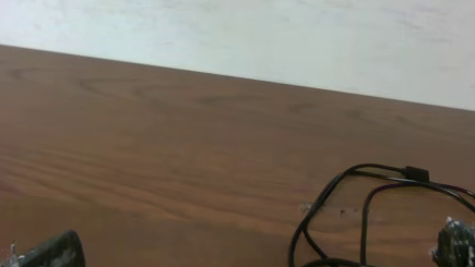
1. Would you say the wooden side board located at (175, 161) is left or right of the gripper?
Left.
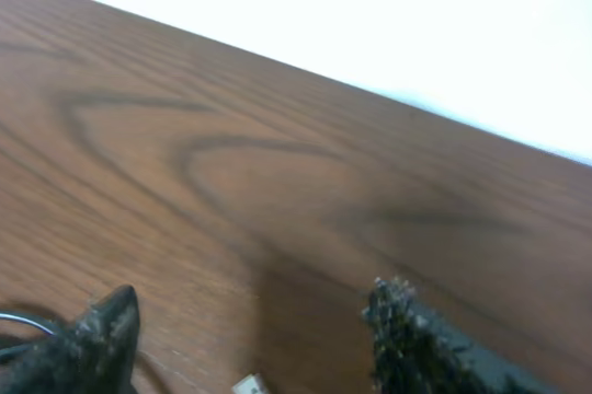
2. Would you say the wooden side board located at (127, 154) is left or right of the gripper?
Left.
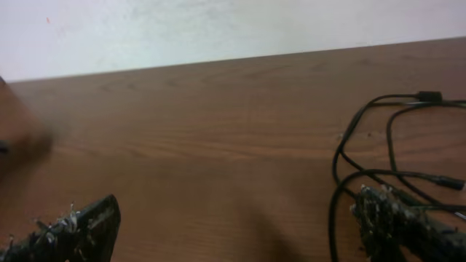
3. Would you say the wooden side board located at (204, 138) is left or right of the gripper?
Left.
